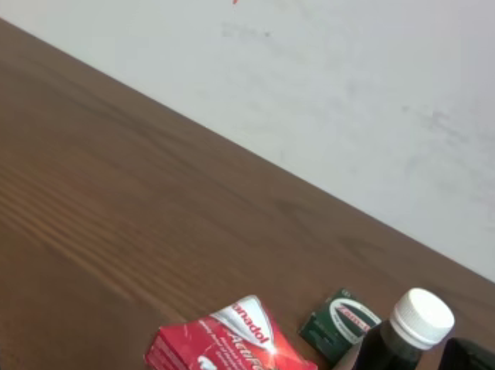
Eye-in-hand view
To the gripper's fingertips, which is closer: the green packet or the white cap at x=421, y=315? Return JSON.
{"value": "white cap"}
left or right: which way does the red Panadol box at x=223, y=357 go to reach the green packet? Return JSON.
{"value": "right"}
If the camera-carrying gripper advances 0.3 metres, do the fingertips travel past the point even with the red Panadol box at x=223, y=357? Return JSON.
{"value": true}
